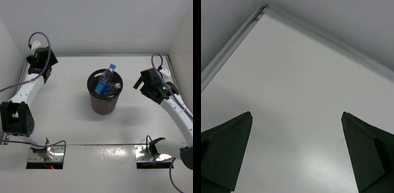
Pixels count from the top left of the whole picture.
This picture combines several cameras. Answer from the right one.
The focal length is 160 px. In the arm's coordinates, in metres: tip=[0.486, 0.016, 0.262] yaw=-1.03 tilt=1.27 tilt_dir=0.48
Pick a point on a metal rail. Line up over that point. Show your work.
Metal rail: pixel (214, 68)
Spot straight below the gripper: (282, 143)
Gap right in the image ~ -0.186 m
Gap up in the image ~ 0.188 m
Image right, in the arm's axes = (cos(yaw), sin(yaw)) = (cos(-1.03), sin(-1.03)) = (0.515, -0.857)
Image up, in the arm's axes = (-sin(yaw), cos(yaw)) = (0.857, 0.515)
Move = gap right * image right + gap up * image up = -0.186 * (0.515, -0.857) + 0.188 * (0.857, 0.515) = (0.065, 0.256) m
New position = tip + move = (0.486, 0.016) + (0.065, 0.256) = (0.551, 0.272) m
Length of the move = sqrt(0.065**2 + 0.256**2) = 0.264 m
Lined up before the move (within 0.02 m)? 0.264 >= 0.02, so no
